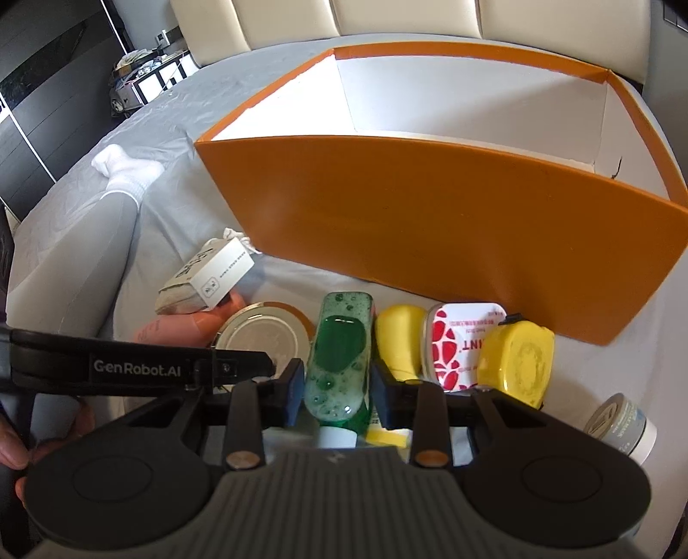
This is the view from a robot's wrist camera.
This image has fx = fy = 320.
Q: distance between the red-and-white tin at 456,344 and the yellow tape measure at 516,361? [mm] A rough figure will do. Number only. 34
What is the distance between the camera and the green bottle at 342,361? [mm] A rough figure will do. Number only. 161
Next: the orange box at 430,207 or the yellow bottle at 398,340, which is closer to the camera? orange box
